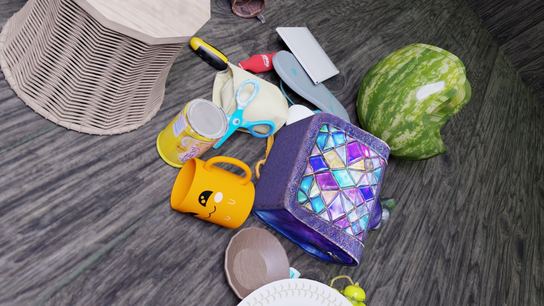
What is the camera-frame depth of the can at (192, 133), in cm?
57.0
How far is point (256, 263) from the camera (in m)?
0.569
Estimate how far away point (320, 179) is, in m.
0.589
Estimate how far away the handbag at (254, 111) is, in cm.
70.2
